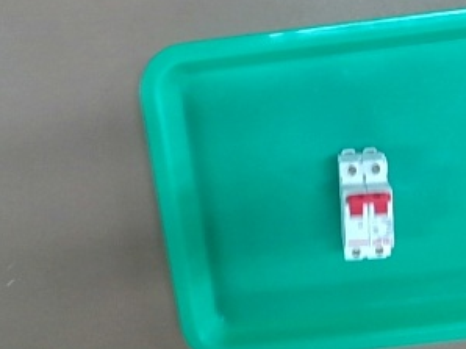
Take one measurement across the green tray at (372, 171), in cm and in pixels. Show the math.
True size ≈ 26.4 cm
Opposite edges: (355, 22), (394, 346)
Size in pixels = √((394 - 355)² + (346 - 22)²) = 326 px
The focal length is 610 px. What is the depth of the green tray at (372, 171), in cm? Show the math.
Depth = focal length × true size / size in pixels = 610 × 26.4 / 326 = 49.4 cm
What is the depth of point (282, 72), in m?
0.478
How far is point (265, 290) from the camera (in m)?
0.515
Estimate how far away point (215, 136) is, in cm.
48.9
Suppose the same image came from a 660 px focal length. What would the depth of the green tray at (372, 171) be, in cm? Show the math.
Depth = focal length × true size / size in pixels = 660 × 26.4 / 326 = 53.4 cm
